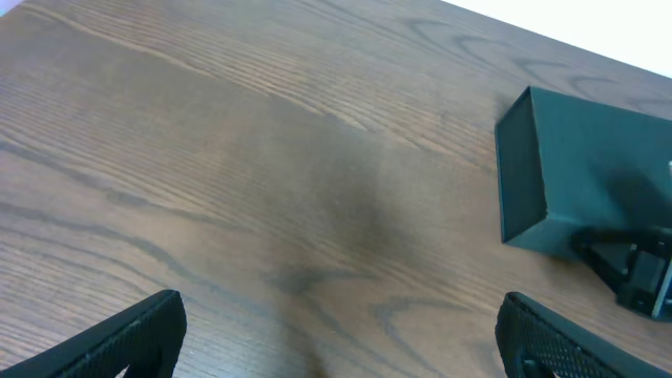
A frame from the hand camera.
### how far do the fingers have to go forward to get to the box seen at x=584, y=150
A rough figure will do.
Approx. 11 inches

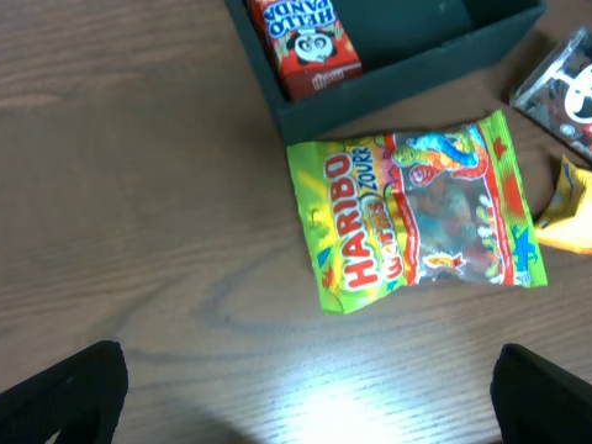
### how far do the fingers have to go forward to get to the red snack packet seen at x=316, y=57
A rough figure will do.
Approx. 10 inches

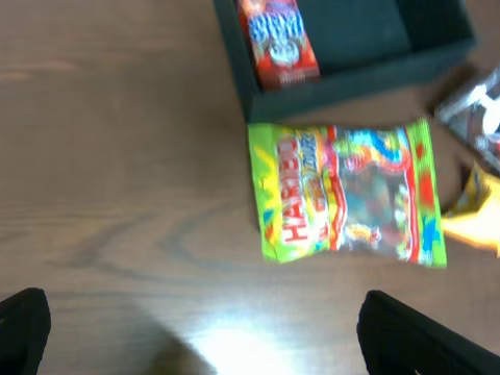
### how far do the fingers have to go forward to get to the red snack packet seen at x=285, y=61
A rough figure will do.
Approx. 10 inches

